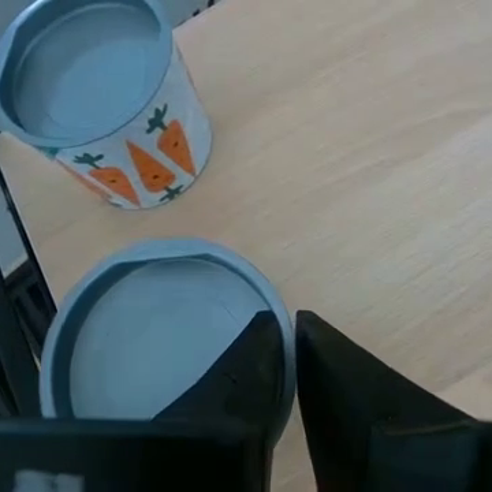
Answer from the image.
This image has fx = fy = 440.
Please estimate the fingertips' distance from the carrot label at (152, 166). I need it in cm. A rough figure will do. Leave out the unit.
8
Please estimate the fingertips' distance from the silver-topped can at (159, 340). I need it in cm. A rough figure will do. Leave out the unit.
3
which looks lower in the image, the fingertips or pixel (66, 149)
the fingertips
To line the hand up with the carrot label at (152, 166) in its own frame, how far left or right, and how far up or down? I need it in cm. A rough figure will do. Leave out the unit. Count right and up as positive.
[-4, 3]
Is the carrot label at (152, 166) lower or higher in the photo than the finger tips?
higher
